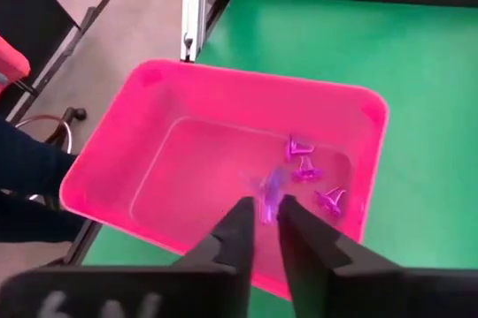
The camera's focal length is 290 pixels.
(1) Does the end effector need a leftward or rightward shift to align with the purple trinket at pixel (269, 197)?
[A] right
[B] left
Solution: A
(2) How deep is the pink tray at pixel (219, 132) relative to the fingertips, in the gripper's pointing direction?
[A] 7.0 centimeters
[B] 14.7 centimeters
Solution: B
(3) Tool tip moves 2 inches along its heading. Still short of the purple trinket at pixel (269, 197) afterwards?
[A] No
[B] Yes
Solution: B
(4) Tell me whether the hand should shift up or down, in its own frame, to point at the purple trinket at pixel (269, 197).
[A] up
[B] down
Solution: B
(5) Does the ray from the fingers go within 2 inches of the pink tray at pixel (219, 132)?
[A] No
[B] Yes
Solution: B
